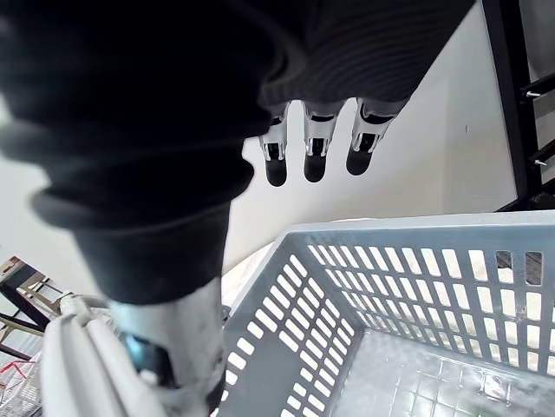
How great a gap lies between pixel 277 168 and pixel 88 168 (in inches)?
4.73

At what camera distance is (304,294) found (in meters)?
0.310

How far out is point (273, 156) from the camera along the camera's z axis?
0.165m

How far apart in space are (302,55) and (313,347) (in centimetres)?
32.3

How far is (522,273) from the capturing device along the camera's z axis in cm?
17.9

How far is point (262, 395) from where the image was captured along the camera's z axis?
0.853 feet

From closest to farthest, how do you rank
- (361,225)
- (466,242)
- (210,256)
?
(210,256)
(466,242)
(361,225)

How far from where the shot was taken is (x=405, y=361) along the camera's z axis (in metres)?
0.313

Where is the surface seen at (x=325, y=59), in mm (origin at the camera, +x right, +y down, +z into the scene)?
(14, -39, 65)

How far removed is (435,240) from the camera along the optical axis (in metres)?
0.199

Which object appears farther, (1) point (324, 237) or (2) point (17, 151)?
(1) point (324, 237)

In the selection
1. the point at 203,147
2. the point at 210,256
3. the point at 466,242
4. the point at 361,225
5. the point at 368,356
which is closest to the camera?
the point at 203,147

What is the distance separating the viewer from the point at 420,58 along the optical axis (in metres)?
0.069

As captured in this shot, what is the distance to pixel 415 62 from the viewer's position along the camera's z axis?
70 mm

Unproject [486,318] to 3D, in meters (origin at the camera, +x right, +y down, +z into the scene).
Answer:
(0.187, 0.087, 0.226)

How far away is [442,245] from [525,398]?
0.595 feet

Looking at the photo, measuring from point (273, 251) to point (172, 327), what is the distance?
19.0cm

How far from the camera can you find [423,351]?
1.020 ft

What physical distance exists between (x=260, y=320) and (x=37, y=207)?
22.8 centimetres

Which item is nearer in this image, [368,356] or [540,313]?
[540,313]

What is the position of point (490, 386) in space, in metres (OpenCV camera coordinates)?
(0.217, 0.166, 0.254)

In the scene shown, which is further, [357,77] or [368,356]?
[368,356]

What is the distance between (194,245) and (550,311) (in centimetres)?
25.8
